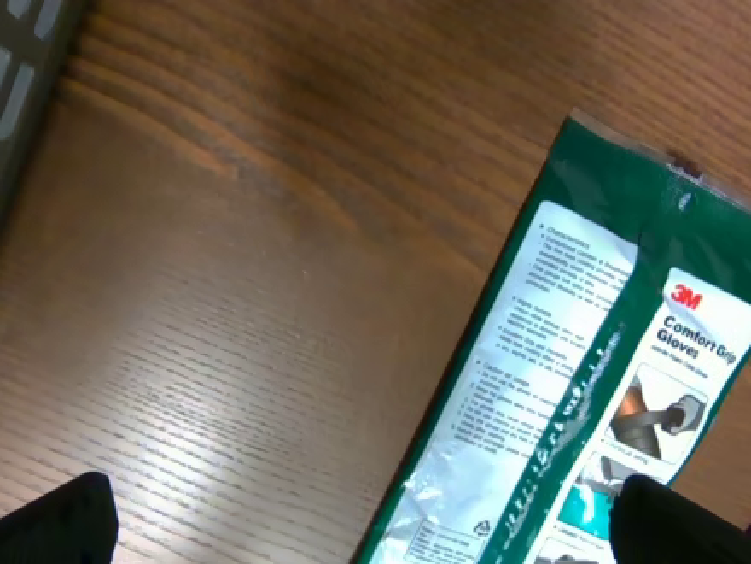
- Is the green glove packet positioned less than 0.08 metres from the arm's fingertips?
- nope
